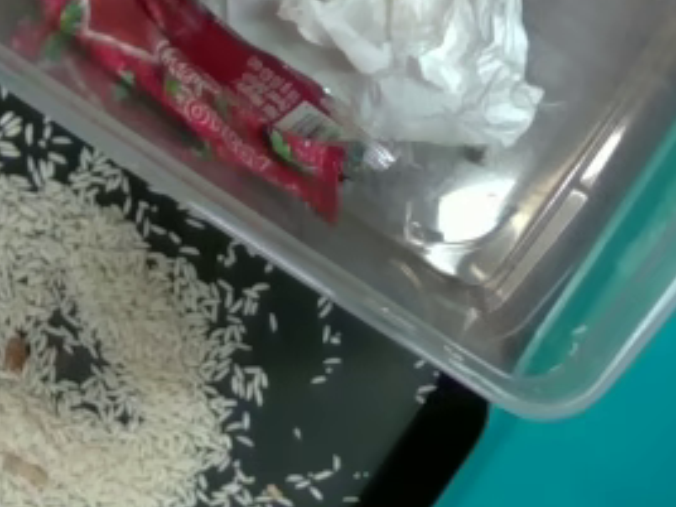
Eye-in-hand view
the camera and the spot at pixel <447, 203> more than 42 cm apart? no
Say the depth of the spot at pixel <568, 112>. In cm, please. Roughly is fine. The spot at pixel <568, 112> has a depth from the camera of 29 cm.
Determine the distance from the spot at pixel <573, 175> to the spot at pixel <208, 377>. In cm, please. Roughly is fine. The segment joining the spot at pixel <573, 175> and the spot at pixel <208, 377> has a length of 15 cm.
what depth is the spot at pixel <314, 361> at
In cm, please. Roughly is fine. Relative to the camera, the spot at pixel <314, 361> sits at a depth of 30 cm.
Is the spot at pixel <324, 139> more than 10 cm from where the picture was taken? yes
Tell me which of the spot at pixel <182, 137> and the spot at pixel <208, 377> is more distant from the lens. Of the spot at pixel <182, 137> and the spot at pixel <208, 377>, the one with the larger depth is the spot at pixel <208, 377>.
